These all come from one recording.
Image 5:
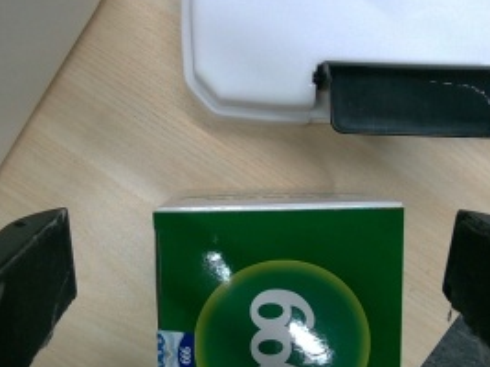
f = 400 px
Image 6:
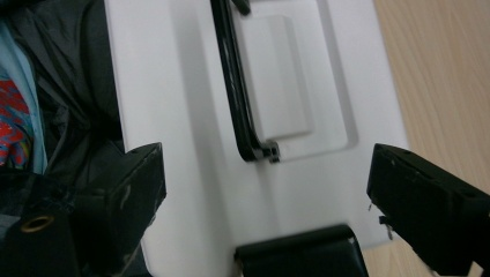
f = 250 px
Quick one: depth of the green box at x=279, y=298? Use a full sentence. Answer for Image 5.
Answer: The camera is separated from the green box at x=279, y=298 by 0.122 metres.
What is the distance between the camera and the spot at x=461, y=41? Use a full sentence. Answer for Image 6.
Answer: From where the picture was taken, the spot at x=461, y=41 is about 0.324 metres away.
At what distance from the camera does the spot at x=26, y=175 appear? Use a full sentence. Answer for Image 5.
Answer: The distance from the camera to the spot at x=26, y=175 comes out to 0.192 metres.
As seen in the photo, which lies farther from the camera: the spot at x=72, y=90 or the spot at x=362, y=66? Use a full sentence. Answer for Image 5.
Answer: Between the spot at x=72, y=90 and the spot at x=362, y=66, the more distant from the lens is the spot at x=72, y=90.
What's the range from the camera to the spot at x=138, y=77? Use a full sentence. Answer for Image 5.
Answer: The spot at x=138, y=77 lies at roughly 0.192 metres from the camera.
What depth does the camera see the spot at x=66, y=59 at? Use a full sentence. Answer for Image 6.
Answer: The camera is separated from the spot at x=66, y=59 by 0.315 metres.
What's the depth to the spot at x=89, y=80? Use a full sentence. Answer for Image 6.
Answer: The scene depth at the spot at x=89, y=80 is 0.329 metres.
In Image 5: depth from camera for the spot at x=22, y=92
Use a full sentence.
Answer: The spot at x=22, y=92 has a depth from the camera of 0.170 metres.
